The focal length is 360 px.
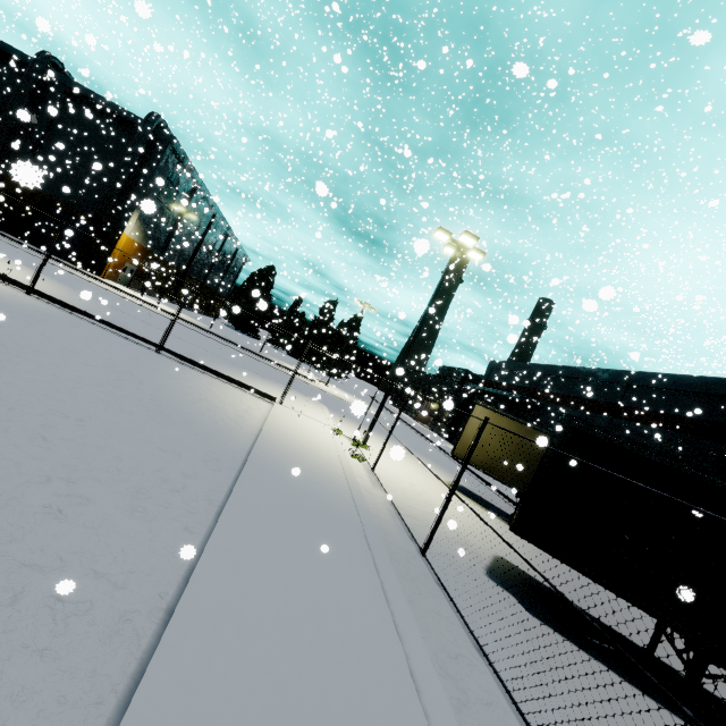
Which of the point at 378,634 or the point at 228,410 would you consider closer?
the point at 378,634

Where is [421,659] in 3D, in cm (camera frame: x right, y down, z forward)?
(65, 330, 404)

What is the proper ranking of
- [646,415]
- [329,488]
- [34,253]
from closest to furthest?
[329,488]
[646,415]
[34,253]

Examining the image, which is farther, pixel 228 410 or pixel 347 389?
pixel 347 389

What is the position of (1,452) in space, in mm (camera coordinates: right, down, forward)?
(-4401, 1085, 4422)

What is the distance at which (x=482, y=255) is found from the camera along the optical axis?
16.0 meters

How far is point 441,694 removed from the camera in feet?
12.1

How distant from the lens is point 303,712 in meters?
2.87

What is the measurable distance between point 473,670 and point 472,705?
0.62m

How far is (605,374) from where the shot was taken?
87.7ft

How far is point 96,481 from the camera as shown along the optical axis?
15.5 feet

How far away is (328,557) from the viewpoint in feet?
17.4

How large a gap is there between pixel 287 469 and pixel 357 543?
8.56ft

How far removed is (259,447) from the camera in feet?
28.3

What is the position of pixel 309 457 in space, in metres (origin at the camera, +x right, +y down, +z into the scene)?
(-1.44, 2.54, 9.73)

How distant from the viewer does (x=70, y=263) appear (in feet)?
116

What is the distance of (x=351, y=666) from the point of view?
11.6ft

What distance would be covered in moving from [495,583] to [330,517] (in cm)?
404

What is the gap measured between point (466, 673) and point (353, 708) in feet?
6.96

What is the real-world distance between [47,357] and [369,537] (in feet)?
26.8

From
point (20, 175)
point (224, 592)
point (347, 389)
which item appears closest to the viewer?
point (20, 175)

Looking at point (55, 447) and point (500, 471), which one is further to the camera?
point (500, 471)

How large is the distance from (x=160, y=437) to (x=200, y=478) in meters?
1.51
